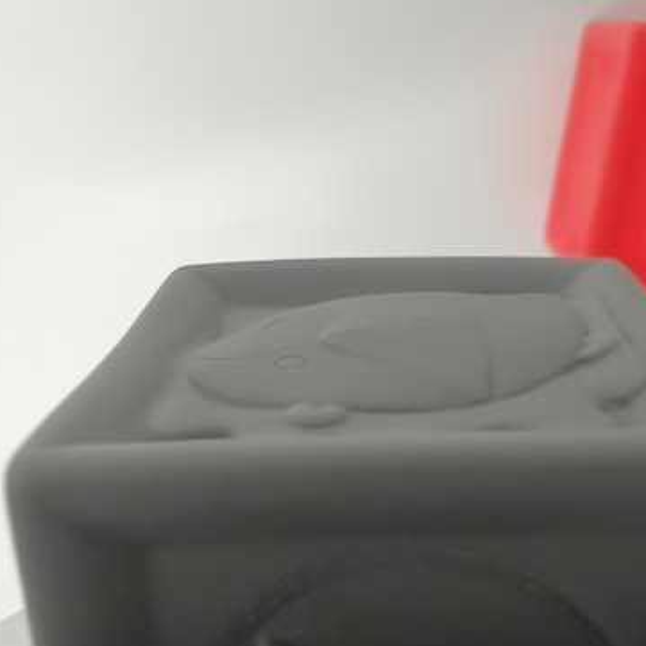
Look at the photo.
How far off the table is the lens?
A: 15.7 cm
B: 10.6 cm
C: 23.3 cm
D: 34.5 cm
C
